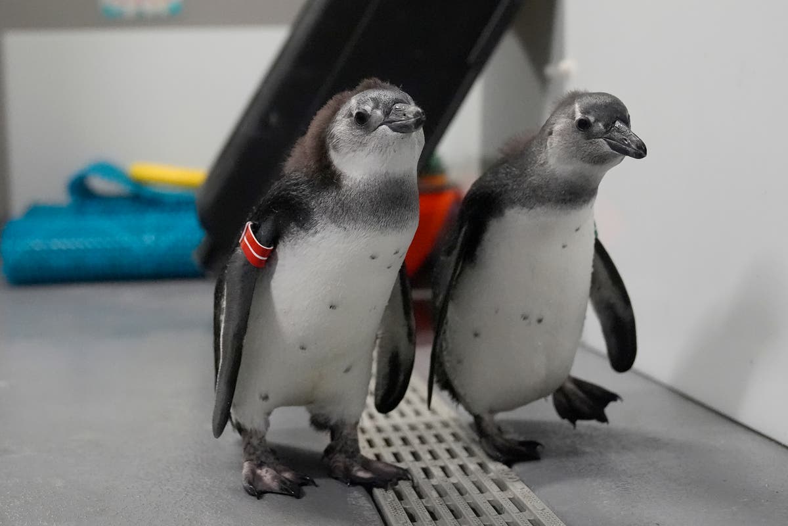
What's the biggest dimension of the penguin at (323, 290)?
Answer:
0.394 metres.
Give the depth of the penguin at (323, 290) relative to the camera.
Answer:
1.105 metres.
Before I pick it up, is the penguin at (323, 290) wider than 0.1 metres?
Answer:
Yep.
